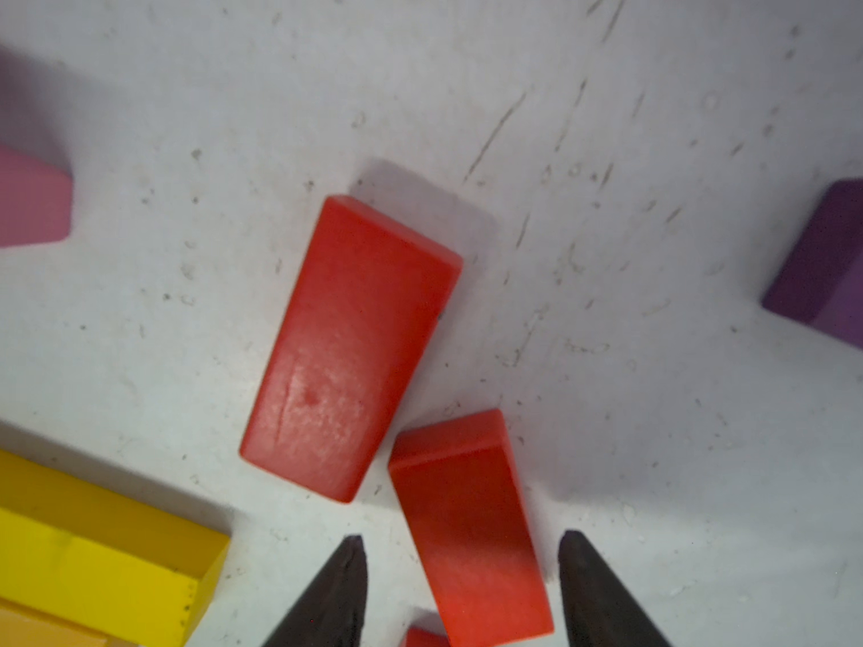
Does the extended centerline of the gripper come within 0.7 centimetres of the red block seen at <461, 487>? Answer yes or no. No.
